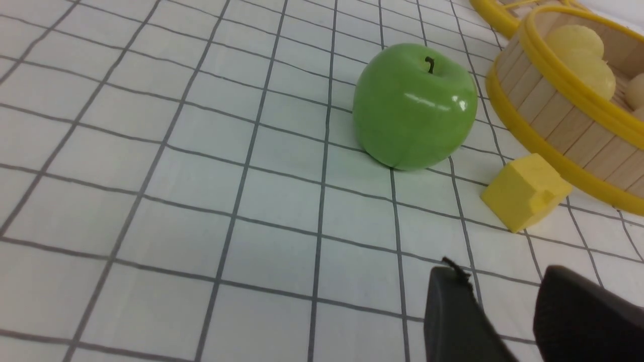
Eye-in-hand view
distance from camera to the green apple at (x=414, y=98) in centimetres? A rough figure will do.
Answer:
26 centimetres
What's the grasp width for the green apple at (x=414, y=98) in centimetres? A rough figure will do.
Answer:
8 centimetres
